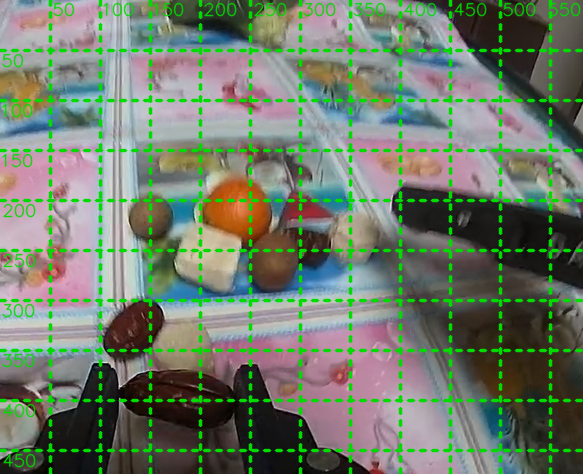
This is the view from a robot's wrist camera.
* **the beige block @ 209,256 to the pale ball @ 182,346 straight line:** 43 mm
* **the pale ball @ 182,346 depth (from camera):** 161 mm
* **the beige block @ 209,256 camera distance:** 188 mm
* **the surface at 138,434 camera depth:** 145 mm
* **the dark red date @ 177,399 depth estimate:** 108 mm
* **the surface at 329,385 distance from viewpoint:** 179 mm
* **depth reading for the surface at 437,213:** 170 mm
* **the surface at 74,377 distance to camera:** 154 mm
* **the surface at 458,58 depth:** 548 mm
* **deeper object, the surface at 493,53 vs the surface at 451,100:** the surface at 493,53
